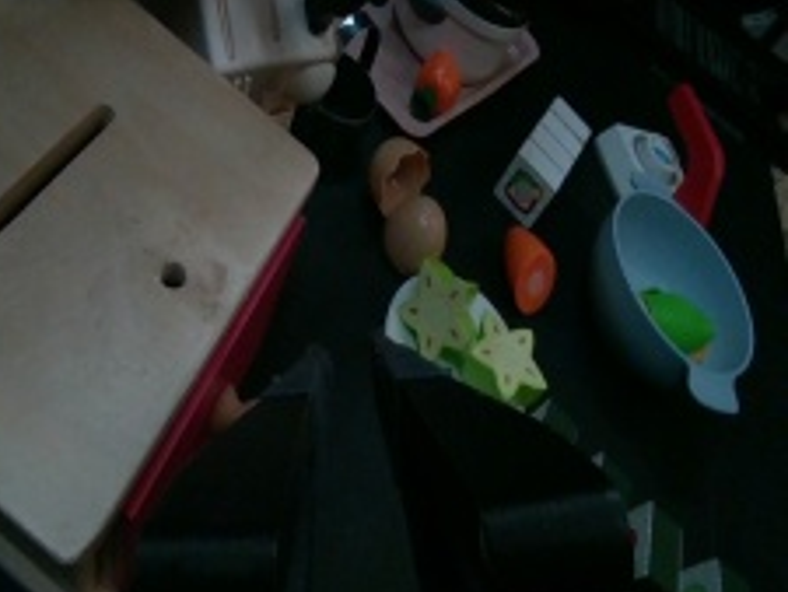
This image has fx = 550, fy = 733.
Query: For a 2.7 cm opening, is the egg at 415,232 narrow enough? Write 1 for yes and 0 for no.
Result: 0
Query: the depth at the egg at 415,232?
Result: 458 mm from the camera.
